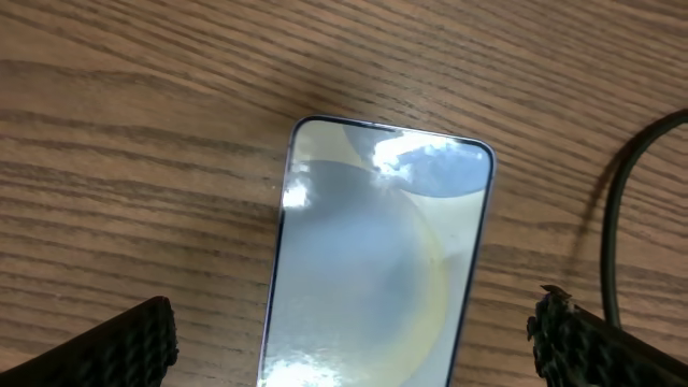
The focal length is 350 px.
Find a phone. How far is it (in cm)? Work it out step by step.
Pixel: (385, 189)
Endpoints: (277, 248), (470, 277)
Size in pixels = √((470 − 277)² + (277 − 248)²) = 195 px
Actual size ≈ 7.7 cm
Distance from the camera = focal length × actual size ÷ size in pixels = 350 × 7.7 ÷ 195 = 13.8 cm
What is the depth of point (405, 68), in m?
0.130
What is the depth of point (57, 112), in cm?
12.7
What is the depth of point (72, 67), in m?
0.125
